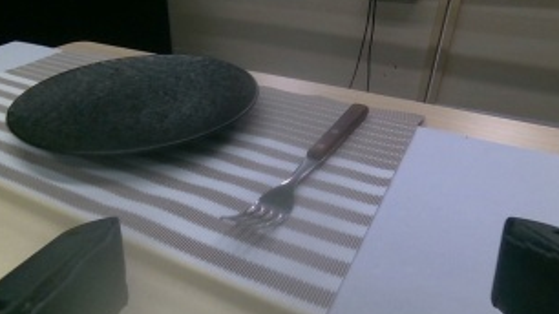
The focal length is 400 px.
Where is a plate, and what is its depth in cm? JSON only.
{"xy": [130, 104], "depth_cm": 36.0}
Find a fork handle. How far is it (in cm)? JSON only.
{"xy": [335, 137], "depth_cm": 30.6}
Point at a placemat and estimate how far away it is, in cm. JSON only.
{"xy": [170, 188], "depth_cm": 26.9}
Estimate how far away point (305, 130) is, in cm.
33.5
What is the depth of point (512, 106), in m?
1.314
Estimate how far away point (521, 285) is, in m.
0.081
